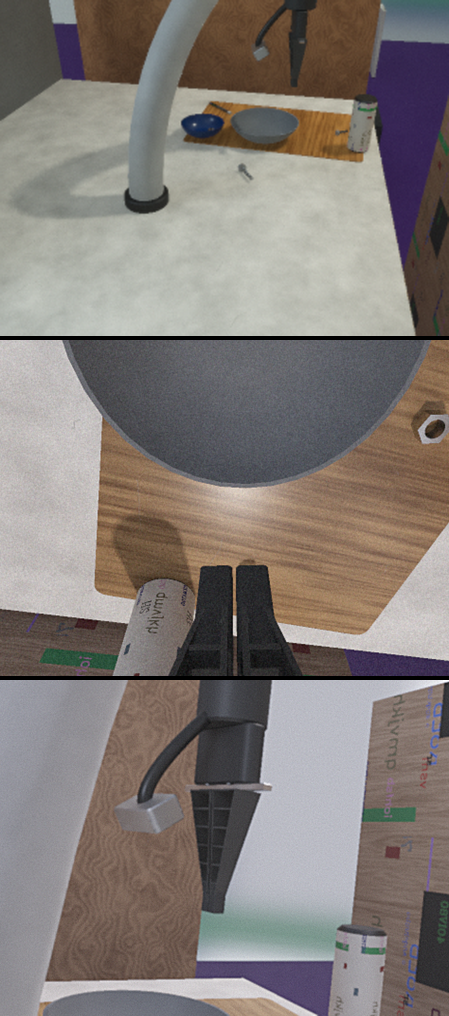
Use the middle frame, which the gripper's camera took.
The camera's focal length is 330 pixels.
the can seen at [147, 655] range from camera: 232 mm
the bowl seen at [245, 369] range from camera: 200 mm
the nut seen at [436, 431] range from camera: 218 mm
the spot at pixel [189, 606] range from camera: 285 mm
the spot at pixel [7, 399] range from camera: 218 mm
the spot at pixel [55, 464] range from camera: 243 mm
